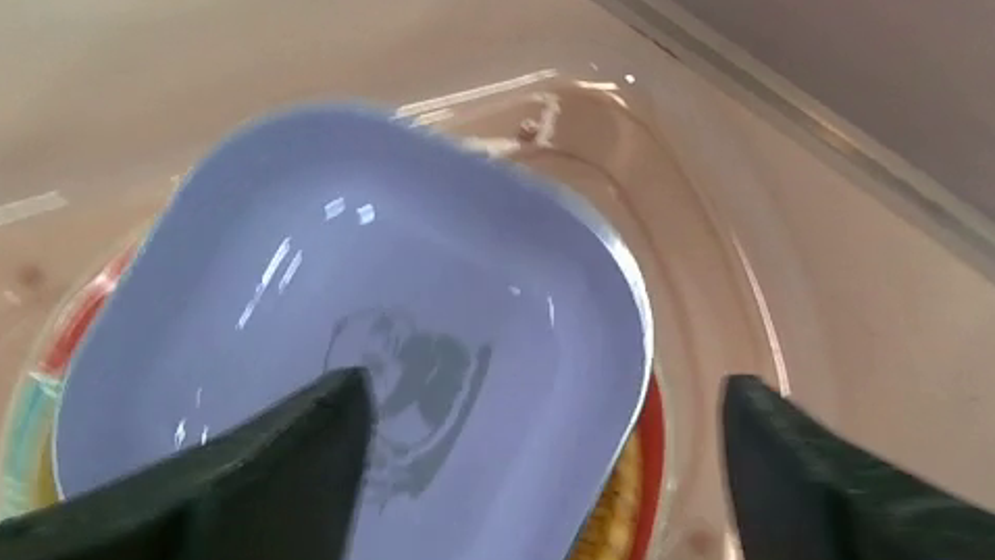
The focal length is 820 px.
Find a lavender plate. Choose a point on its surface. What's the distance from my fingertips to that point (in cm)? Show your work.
Where the fingertips would meet: pixel (541, 391), depth ≈ 14.9 cm
Lavender plate: pixel (340, 238), depth ≈ 25.0 cm
Forward = object depth - fingertip depth = 25.0 - 14.9 = 10.1 cm
Right of the fingertips ≈ -6.5 cm
Down from the fingertips ≈ -3.5 cm
Total distance = √(forward² + right² + down²) = √(10.1² + (-6.5)² + (-3.5)²) = 12.5 cm
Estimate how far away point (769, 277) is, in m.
0.337
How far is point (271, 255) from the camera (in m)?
0.245
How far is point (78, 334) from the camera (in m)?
0.273
